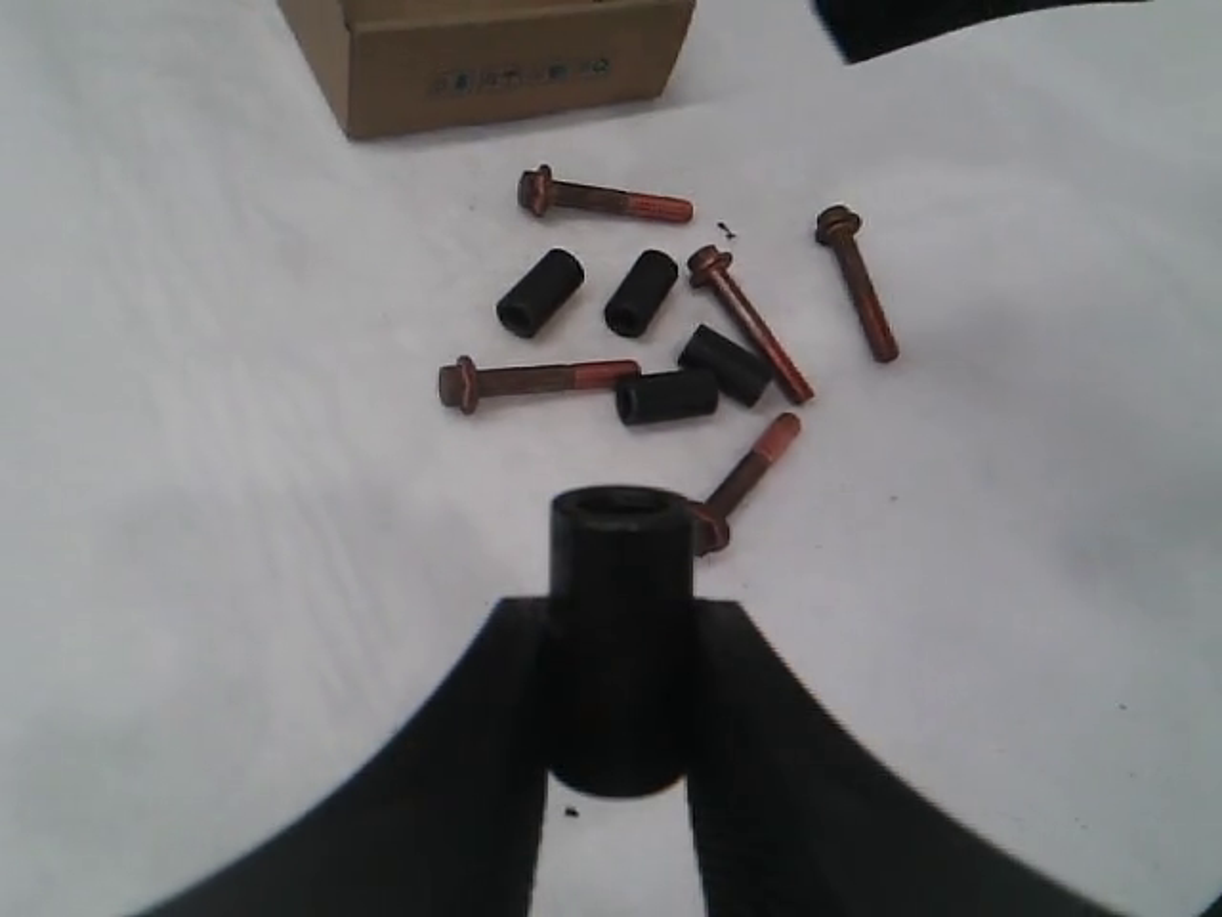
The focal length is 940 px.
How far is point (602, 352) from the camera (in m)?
0.365
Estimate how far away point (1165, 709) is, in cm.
34.2
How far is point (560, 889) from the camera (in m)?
0.258
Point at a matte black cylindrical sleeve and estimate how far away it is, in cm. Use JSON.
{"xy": [615, 652], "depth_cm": 10.6}
